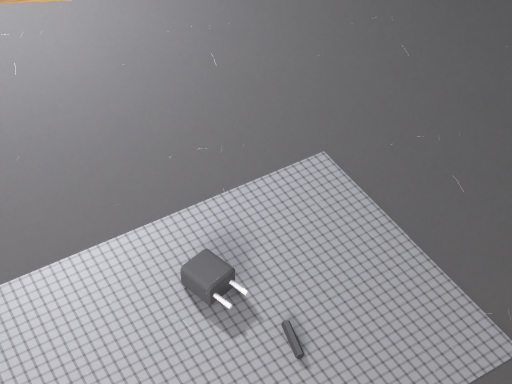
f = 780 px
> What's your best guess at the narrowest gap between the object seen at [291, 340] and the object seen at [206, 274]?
about 3.7 cm
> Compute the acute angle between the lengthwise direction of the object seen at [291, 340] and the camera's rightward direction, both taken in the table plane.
about 71°
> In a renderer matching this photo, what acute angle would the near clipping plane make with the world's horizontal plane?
about 45°
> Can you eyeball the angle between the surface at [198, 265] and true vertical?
about 90°
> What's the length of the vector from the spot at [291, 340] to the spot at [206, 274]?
about 8.8 cm
